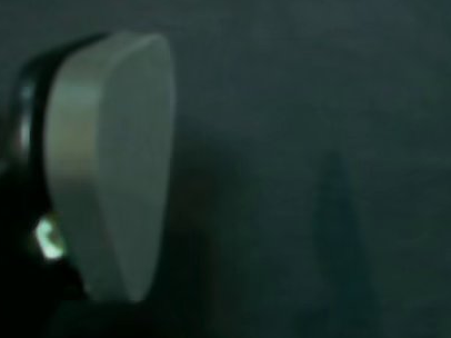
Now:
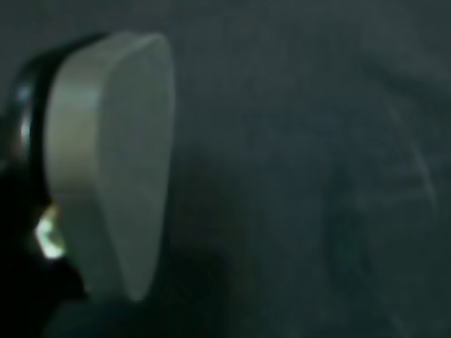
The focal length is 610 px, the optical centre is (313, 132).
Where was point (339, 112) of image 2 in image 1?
[442, 81]
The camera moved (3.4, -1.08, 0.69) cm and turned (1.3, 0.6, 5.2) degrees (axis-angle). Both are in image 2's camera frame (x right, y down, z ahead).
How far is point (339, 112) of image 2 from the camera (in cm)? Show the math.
Match in image 1: (442, 81)
Lens distortion: small
Corrected for the turn = (442, 81) rotated by (-1.3, -0.6, -5.2) degrees = (431, 84)
Parallax in x = 431 − 339 = 92 px
Pixels from centre = 431 − 313 = 118 px
Depth = (focal length × move right − pixels from centre × move ahead) ÷ parallax = (610 × 3.4 − 118 × 0.69) ÷ 92 = (2074 − 81.42) ÷ 92 = 1992.58 ÷ 92 = 21.7 cm
